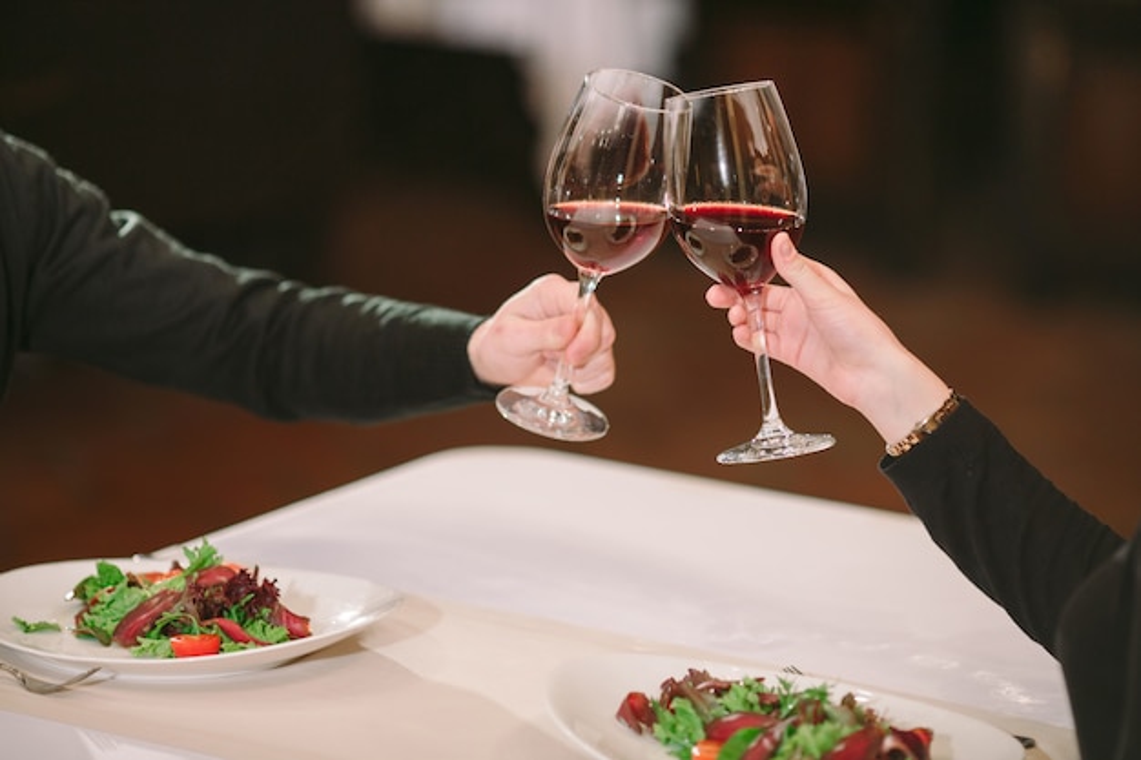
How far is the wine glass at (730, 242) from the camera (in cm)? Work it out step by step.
Edge pixels: (720, 86), (773, 461)
True size ≈ 23.5 cm
Size in the image = √((773 - 720)² + (461 - 86)²) = 379 px
Focal length ≈ 2810 px
Depth = focal length · true size / size in the image = 2810 · 23.5 / 379 = 174.2 cm
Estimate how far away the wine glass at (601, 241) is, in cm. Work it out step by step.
Edge pixels: (636, 71), (554, 440)
True size ≈ 24.1 cm
Size in the image = √((636 - 554)² + (440 - 71)²) = 378 px
Depth = focal length · true size / size in the image = 2810 · 24.1 / 378 = 179.2 cm
